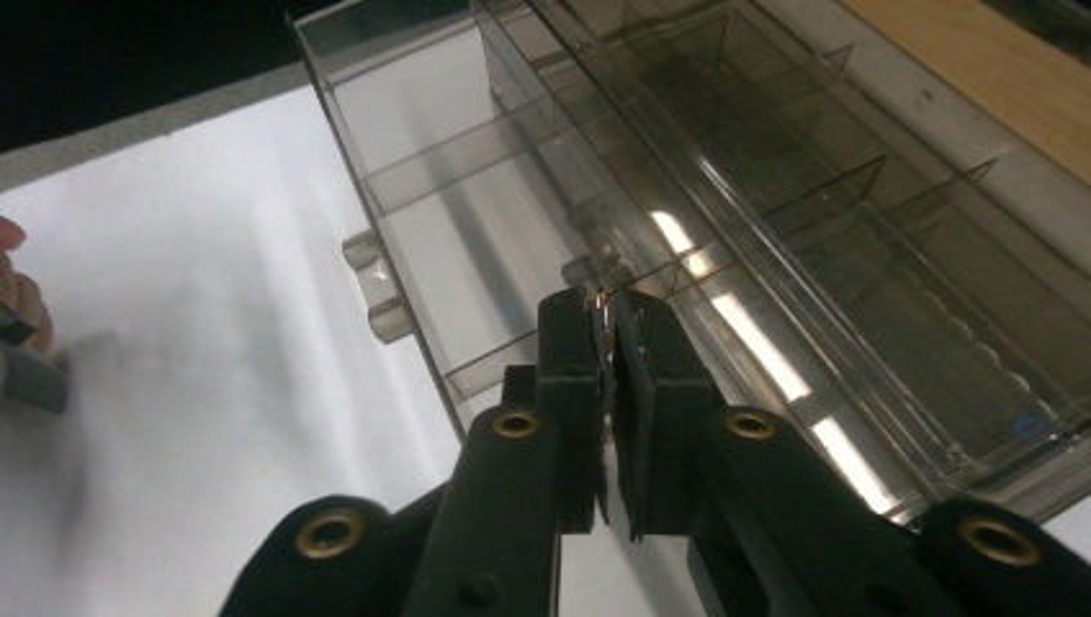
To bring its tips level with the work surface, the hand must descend 10.6 centimetres.
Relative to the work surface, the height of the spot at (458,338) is 0.0 centimetres.
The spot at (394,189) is 7.7 centimetres above the work surface.
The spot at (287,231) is 0.0 centimetres above the work surface.
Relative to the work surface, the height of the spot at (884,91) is 5.0 centimetres.
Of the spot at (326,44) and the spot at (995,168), the spot at (326,44) is higher.
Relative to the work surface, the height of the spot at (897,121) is 4.6 centimetres.
